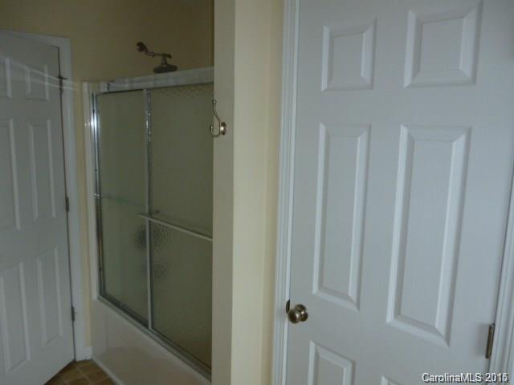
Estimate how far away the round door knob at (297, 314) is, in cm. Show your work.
Edge pixels: (287, 314), (308, 314)
Actual size ≈ 7.9 cm
Apparent size = 308 - 287 = 21 px
Focal length ≈ 420 px
Depth = focal length × actual size / apparent size = 420 × 7.9 / 21 = 158.0 cm
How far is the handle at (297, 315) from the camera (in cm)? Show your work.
Edge pixels: (287, 314), (308, 314)
Actual size ≈ 7.9 cm
Apparent size = 308 - 287 = 21 px
Depth = focal length × actual size / apparent size = 420 × 7.9 / 21 = 158.0 cm
